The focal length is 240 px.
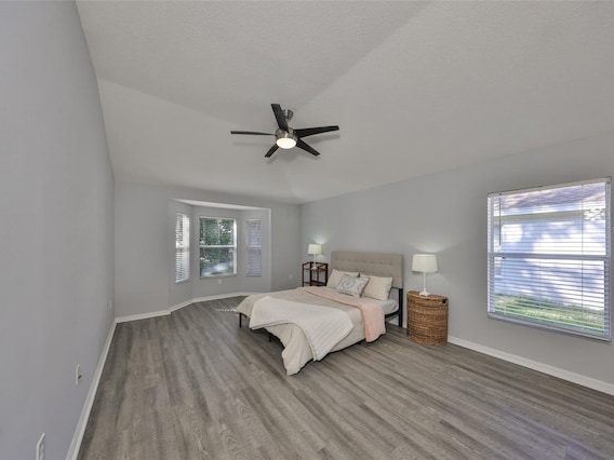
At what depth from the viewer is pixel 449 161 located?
3.54 m

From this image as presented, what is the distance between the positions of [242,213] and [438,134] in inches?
194

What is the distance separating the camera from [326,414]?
2.14 m

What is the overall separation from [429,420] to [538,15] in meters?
3.20

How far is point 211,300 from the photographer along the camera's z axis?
19.4ft

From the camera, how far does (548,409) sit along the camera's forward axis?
2.22 m

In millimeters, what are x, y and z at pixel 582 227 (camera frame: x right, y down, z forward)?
(2895, -31, 2597)

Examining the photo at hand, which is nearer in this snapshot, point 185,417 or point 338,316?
point 185,417

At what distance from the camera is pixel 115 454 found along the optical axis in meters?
1.73

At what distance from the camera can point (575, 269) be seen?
2622mm

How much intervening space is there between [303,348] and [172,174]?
3766 millimetres

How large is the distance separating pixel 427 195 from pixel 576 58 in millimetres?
2180

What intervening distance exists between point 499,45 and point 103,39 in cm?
323

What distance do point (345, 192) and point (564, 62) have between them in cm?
366

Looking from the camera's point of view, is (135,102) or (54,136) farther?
(135,102)

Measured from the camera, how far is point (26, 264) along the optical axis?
3.46 ft

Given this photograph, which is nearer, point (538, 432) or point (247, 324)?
point (538, 432)

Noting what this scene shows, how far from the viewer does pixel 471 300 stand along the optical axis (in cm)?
344

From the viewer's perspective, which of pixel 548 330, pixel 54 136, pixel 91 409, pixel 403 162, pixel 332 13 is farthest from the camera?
pixel 403 162

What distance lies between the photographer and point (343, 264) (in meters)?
5.32

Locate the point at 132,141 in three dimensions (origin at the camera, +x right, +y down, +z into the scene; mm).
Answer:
(-2536, -1283, 3523)

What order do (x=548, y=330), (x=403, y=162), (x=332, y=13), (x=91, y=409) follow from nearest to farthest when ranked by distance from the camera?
(x=332, y=13), (x=91, y=409), (x=548, y=330), (x=403, y=162)

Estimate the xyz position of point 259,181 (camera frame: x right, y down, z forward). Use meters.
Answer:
(-1.00, -1.02, 5.17)
